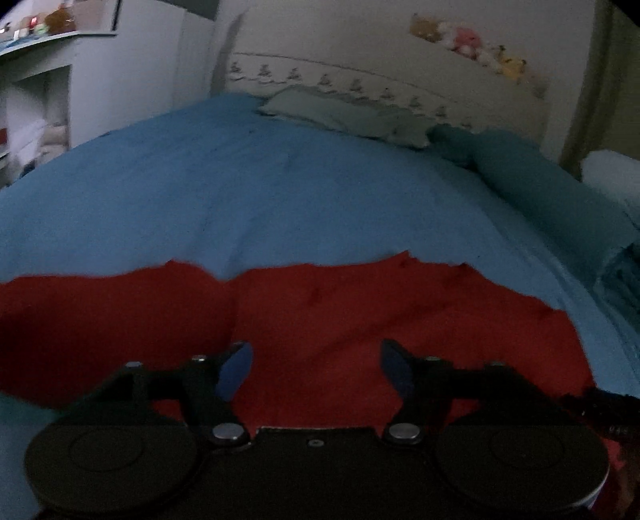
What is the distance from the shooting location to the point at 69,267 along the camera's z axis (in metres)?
0.214

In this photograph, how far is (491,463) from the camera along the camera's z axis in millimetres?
43

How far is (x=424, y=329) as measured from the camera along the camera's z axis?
0.259 metres

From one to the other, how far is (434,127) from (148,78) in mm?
1411

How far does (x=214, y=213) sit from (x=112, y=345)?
0.222 meters

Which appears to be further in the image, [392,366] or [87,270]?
[87,270]

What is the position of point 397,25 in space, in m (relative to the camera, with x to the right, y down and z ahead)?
(0.445, -1.359, 1.154)

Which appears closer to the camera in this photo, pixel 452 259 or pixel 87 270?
pixel 87 270

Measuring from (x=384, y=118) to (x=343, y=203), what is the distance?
2.903 ft

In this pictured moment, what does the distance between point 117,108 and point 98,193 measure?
0.701 meters

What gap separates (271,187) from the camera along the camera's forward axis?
45.8 centimetres

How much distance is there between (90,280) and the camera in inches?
8.14

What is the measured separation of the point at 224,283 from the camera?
9.74 inches

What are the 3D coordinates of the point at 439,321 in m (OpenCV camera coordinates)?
(0.122, 0.048, 0.273)

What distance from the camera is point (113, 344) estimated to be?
6.80 inches

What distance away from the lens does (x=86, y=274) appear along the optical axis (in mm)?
215

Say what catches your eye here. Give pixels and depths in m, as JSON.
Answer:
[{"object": "headboard", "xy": [400, 80], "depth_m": 1.314}, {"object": "red garment", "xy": [400, 320], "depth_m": 0.264}]

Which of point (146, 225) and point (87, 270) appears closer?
point (87, 270)
